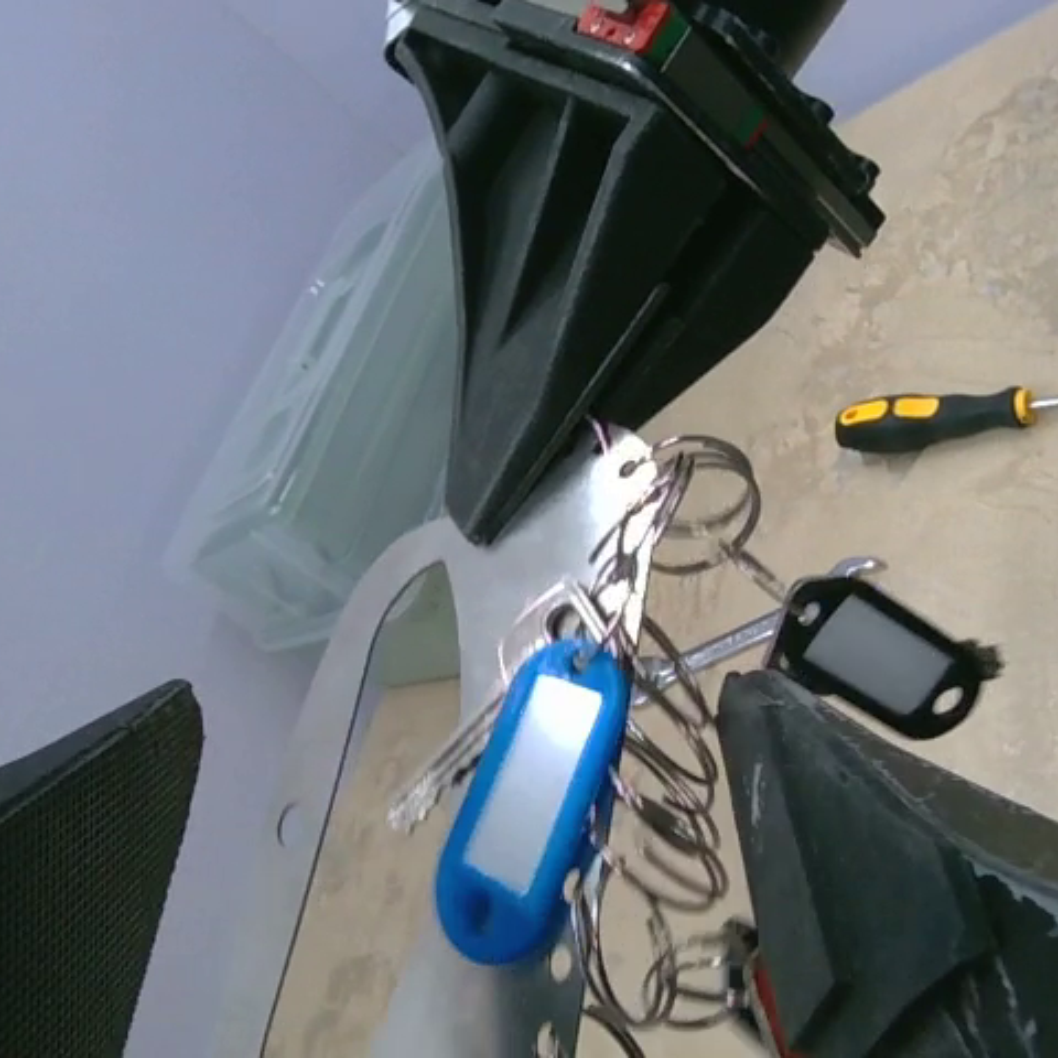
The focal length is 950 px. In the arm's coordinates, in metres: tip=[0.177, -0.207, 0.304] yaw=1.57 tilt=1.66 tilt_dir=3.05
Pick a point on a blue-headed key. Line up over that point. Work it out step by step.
Blue-headed key: pixel (530, 801)
Spot straight below the gripper: (531, 726)
Gap right in the image ≈ -0.005 m
Gap up in the image ≈ -0.009 m
Image right, in the arm's axes = (cos(yaw), sin(yaw)) = (cos(1.57), sin(1.57)) = (0.001, 1.000)
Image up, in the arm's axes = (-sin(yaw), cos(yaw)) = (-1.000, 0.001)
Move = gap right × image right + gap up × image up = -0.005 × (0.001, 1.000) + (-0.009) × (-1.000, 0.001) = (0.009, -0.005) m
Goal = tip + move = (0.177, -0.207) + (0.009, -0.005) = (0.186, -0.212) m
Distance to move = √(0.009² + (-0.005)²) = 0.010 m
Lined up already (within 0.02 m)? 0.010 < 0.02, so yes
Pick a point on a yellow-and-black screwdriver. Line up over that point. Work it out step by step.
Yellow-and-black screwdriver: pixel (1032, 402)
Spot straight below the gripper: (531, 726)
Gap right in the image ≈ 0.080 m
Gap up in the image ≈ 0.289 m
Image right, in the arm's axes = (cos(yaw), sin(yaw)) = (cos(1.57), sin(1.57)) = (0.001, 1.000)
Image up, in the arm's axes = (-sin(yaw), cos(yaw)) = (-1.000, 0.001)
Move = gap right × image right + gap up × image up = 0.080 × (0.001, 1.000) + 0.289 × (-1.000, 0.001) = (-0.289, 0.080) m
Goal = tip + move = (0.177, -0.207) + (-0.289, 0.080) = (-0.112, -0.127) m
Distance to move = √((-0.289)² + 0.080²) = 0.300 m
Lined up already (within 0.02 m)? 0.300 ≥ 0.02, so no
